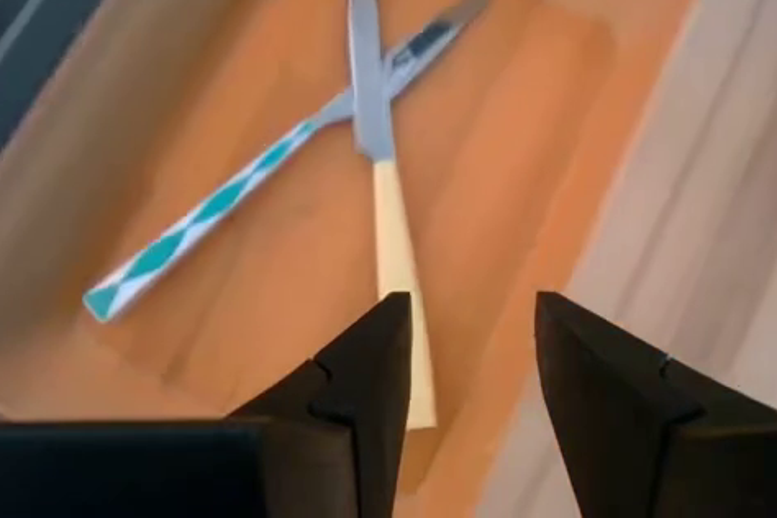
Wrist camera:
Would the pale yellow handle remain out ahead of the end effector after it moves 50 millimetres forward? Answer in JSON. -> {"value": true}
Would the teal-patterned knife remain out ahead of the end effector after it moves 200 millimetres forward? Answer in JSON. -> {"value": false}
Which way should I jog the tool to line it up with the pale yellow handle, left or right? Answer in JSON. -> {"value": "left"}
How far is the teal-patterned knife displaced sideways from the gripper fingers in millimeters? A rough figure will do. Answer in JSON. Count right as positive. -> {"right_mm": -136}
